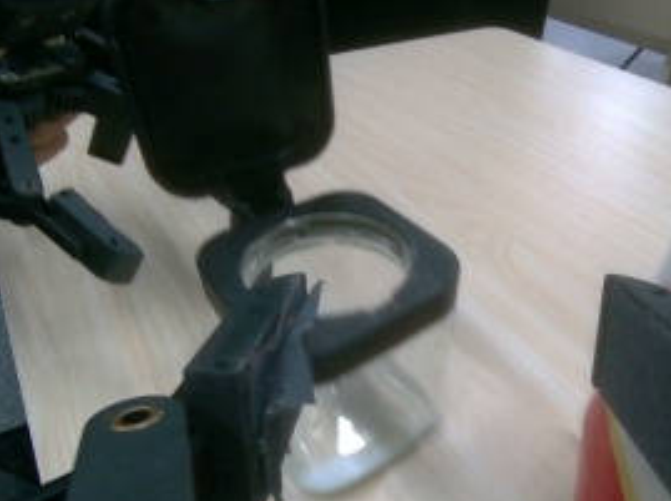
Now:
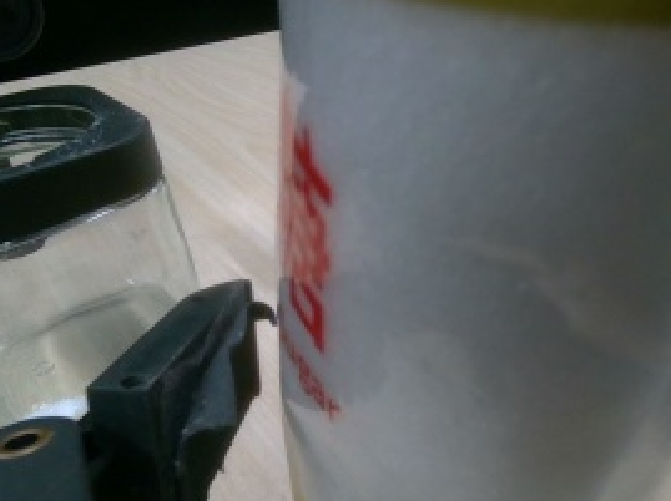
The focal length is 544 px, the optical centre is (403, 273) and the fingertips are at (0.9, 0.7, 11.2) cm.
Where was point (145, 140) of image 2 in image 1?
[457, 273]
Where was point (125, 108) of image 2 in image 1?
[434, 240]
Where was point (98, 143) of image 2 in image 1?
[435, 281]
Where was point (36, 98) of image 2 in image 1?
[334, 206]
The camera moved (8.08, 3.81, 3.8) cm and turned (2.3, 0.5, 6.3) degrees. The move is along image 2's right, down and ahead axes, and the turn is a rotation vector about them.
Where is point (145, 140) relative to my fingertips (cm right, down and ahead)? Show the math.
Same point in image 1: (457, 273)
Lens distortion: small
With the camera's turn undone = (457, 273) rotated by (-2.3, -0.5, -6.3) degrees = (453, 289)
Disparity in x = 453 - 145 = 308 px
Pixels from centre = 453 - 403 = 50 px
Depth = (focal length · move right - pixels from centre · move ahead) / disparity = (544 · 8.08 - 50 · 3.8) / 308 = (4395.52 - 190) / 308 = 4205.52 / 308 = 13.7 cm
Right of the camera = (x - centre x) · depth / focal length = (145 - 403) · 13.7 / 544 = -6.5 cm
Down from the camera = (y - centre y) · depth / focal length = (140 - 273) · 13.7 / 544 = -3.3 cm
From the fingertips = (right, down, depth) - fingertips = (-6.5, -3.3, 13.7) - (0.9, 0.7, 11.2) = (-7.4, -4.0, 2.5) cm
Between the fingers? no
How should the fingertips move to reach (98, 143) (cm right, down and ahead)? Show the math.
Same point in image 1: (435, 281)
Lens distortion: small
With the camera's turn undone = (435, 281) rotated by (-2.3, -0.5, -6.3) degrees = (432, 300)
Disparity in x = 432 - 98 = 334 px
Pixels from centre = 432 - 403 = 29 px
Depth = (focal length · move right - pixels from centre · move ahead) / disparity = (544 · 8.08 - 29 · 3.8) / 334 = (4395.52 - 110.2) / 334 = 4285.32 / 334 = 12.8 cm
Right of the camera = (x - centre x) · depth / focal length = (98 - 403) · 12.8 / 544 = -7.2 cm
Down from the camera = (y - centre y) · depth / focal length = (143 - 273) · 12.8 / 544 = -3.1 cm
From the fingertips = (right, down, depth) - fingertips = (-7.2, -3.1, 12.8) - (0.9, 0.7, 11.2) = (-8.1, -3.8, 1.6) cm
Between the fingers? no
